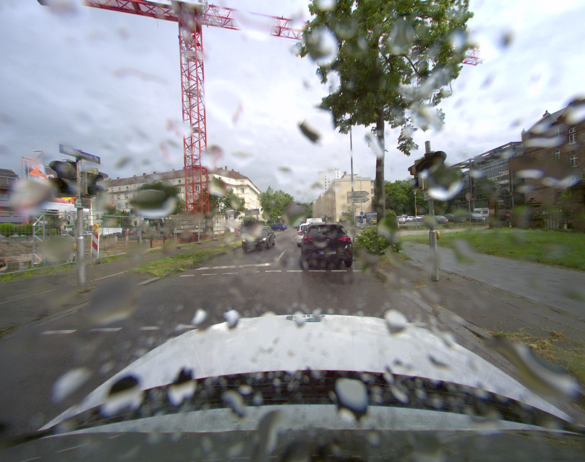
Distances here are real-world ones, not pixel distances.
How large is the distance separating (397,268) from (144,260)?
34.0 ft

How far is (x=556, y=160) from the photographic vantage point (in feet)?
138

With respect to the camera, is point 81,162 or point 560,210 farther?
point 560,210

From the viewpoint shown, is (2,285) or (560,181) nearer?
(2,285)

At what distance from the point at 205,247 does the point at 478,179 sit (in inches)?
2969

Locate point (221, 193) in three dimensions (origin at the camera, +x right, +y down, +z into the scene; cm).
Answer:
(-1152, -606, 3967)

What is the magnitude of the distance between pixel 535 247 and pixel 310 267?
7883 mm

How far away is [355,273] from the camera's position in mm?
7781

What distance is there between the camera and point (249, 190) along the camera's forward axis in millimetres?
78829

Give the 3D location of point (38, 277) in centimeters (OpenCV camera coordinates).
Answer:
(-772, 138, 774)

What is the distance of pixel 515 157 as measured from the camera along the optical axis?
5135 cm

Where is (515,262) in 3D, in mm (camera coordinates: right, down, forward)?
(6541, 906, 6887)

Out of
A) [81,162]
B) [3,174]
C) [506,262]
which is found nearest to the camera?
[81,162]

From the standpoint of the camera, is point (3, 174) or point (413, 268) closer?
point (413, 268)

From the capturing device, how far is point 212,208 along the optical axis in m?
39.3

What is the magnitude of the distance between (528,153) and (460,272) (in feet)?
207

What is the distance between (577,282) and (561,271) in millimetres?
1075

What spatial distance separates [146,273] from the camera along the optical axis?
834cm

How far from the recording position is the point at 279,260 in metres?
9.98

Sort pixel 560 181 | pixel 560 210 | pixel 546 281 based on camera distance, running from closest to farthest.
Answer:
pixel 546 281 < pixel 560 210 < pixel 560 181

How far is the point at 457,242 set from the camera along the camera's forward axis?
1122 cm

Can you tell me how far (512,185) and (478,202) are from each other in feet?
36.2

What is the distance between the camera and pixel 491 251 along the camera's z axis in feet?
27.1
